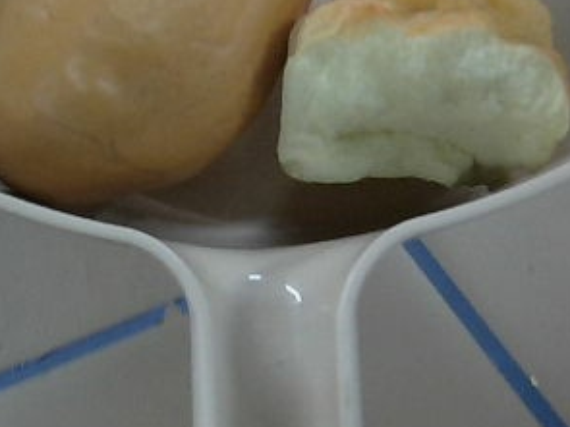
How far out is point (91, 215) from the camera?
0.214 meters

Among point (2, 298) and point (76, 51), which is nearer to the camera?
point (76, 51)

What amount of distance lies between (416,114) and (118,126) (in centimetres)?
6.4

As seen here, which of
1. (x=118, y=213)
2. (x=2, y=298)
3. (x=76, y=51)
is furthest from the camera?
(x=2, y=298)

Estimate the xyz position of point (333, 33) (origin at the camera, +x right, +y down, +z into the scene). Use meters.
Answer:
(0.010, -0.038, 0.197)

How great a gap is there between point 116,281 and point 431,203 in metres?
0.255

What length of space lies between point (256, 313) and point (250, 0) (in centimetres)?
7.6

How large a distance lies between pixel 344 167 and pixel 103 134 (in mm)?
54

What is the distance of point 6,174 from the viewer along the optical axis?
0.662ft

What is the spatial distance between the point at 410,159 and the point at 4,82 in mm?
91

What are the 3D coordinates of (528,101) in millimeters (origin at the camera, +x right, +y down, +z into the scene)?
(49, -22, 189)

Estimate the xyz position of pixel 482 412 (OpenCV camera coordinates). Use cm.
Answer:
(8.9, 9.0, 40.9)

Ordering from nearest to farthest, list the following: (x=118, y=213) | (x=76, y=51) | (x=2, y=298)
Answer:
(x=76, y=51) < (x=118, y=213) < (x=2, y=298)

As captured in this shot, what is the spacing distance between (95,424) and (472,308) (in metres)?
0.187

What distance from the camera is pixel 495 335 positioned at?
16.91 inches

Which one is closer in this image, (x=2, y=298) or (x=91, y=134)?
(x=91, y=134)

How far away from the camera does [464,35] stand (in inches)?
7.67

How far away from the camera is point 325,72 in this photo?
7.71 inches

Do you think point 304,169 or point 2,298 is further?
point 2,298

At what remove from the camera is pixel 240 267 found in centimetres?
16.5

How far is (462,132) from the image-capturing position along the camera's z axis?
0.193 metres

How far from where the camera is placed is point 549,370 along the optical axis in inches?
16.61

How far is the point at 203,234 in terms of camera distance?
0.728 ft
